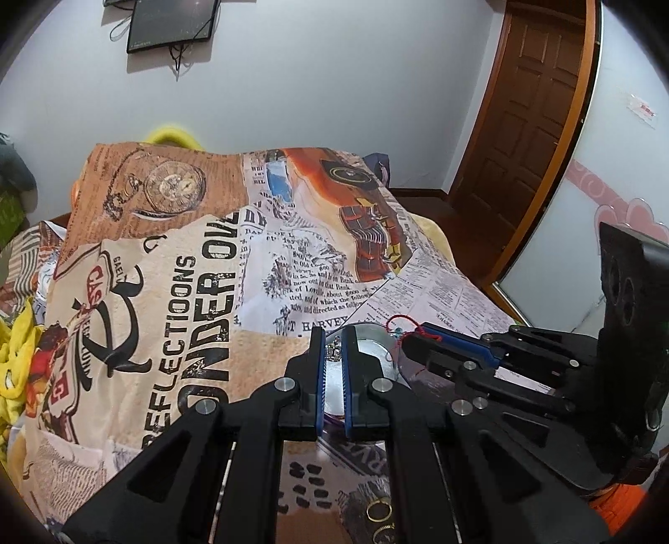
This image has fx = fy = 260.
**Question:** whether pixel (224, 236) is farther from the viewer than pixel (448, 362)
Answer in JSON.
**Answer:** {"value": true}

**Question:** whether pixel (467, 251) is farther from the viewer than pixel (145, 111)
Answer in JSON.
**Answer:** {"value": true}

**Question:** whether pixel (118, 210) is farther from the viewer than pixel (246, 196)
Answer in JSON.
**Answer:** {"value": false}

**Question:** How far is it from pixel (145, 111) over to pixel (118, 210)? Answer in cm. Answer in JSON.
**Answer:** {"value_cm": 91}

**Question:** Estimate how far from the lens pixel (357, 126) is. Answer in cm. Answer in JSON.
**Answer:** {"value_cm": 135}

